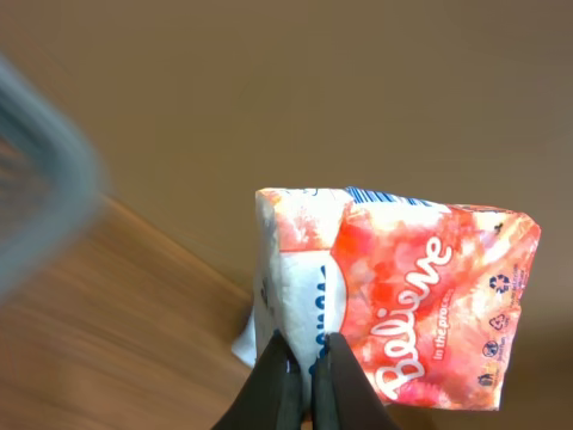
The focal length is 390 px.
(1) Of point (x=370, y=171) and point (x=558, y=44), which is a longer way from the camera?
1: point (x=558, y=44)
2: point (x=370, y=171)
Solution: 2
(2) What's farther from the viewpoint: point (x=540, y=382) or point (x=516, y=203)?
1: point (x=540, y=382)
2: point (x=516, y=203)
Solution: 1
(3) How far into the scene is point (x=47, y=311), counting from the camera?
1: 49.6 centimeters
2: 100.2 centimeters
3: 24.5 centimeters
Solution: 1
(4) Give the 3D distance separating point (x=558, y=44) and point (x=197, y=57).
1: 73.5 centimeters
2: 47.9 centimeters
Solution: 2
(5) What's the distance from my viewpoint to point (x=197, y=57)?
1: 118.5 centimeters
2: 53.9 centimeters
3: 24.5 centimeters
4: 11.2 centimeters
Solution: 2
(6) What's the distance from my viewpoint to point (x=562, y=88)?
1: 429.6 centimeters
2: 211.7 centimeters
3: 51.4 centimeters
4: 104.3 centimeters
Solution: 3
